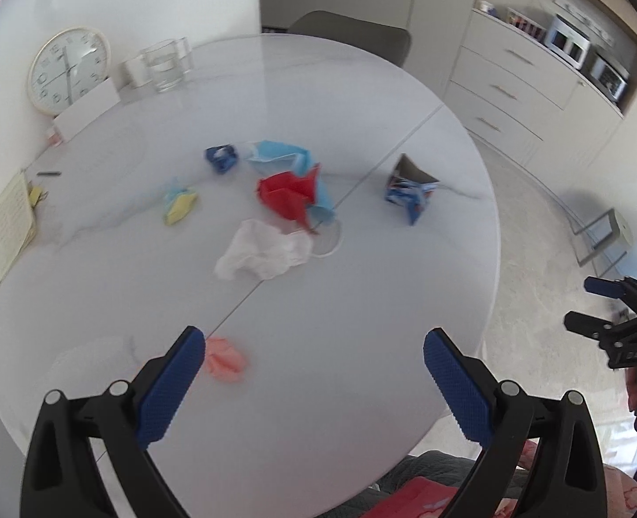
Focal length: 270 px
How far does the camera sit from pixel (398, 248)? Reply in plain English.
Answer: Measured from the camera, pixel (398, 248) is 31.4 cm away.
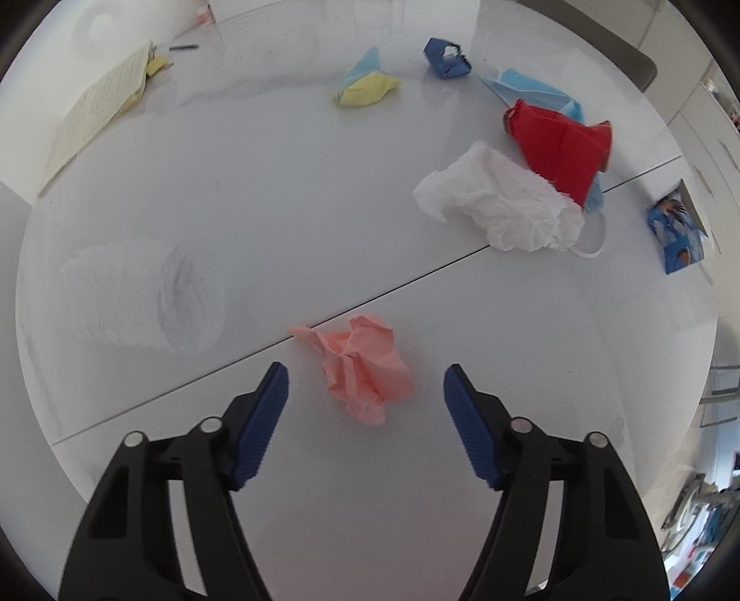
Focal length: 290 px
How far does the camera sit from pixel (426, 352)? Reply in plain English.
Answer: Measured from the camera, pixel (426, 352) is 13.3 cm away.
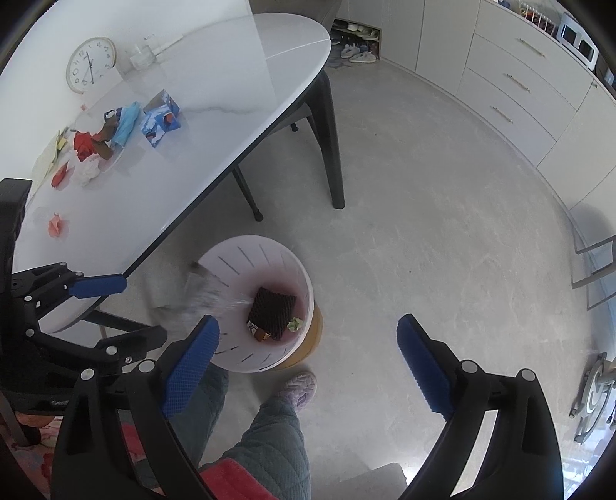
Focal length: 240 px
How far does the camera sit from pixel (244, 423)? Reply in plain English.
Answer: Measured from the camera, pixel (244, 423) is 77.6 cm away.
